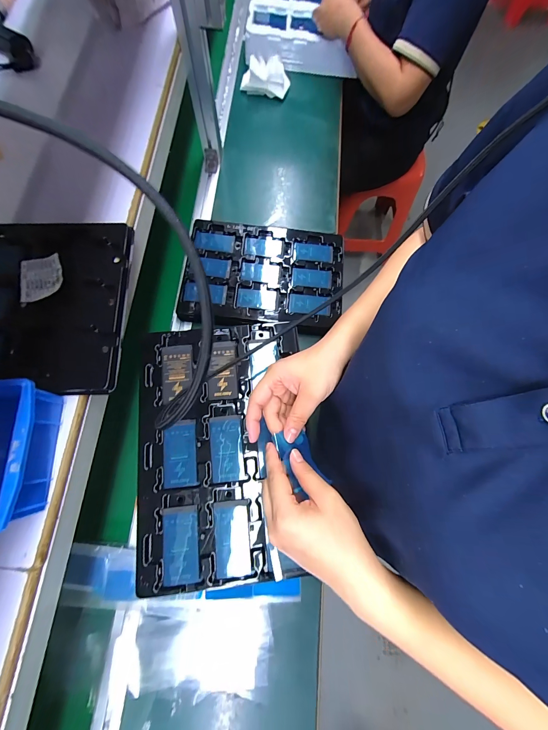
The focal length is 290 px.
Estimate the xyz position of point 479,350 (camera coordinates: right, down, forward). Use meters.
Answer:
(0.120, -0.008, 0.172)

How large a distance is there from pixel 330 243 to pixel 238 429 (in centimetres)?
45.1

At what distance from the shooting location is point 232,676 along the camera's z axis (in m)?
0.449

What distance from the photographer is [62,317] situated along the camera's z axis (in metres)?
0.359

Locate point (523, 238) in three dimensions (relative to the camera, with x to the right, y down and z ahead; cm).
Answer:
(13.9, -7.1, 16.3)

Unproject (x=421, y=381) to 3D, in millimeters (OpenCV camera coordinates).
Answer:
(101, 11, 200)

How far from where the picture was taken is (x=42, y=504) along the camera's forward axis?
0.956ft

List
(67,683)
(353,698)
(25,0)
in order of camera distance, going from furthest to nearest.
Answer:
(353,698) > (25,0) > (67,683)

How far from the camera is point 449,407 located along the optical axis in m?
0.182

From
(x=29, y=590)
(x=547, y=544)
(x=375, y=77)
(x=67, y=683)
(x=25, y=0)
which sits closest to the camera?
(x=547, y=544)

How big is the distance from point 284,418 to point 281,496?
9.3 cm

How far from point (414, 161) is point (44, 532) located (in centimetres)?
128.6

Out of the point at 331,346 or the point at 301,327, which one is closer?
the point at 331,346

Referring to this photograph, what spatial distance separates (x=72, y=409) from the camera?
330 mm

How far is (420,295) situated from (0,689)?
0.480 metres

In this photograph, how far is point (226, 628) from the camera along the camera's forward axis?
0.464 metres

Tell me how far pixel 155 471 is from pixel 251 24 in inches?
42.65

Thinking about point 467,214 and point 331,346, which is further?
point 331,346

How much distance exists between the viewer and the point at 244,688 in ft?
1.463

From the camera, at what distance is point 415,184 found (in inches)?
41.79

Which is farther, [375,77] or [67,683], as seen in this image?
[375,77]

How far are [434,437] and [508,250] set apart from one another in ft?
0.388

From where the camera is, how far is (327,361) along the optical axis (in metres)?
0.308
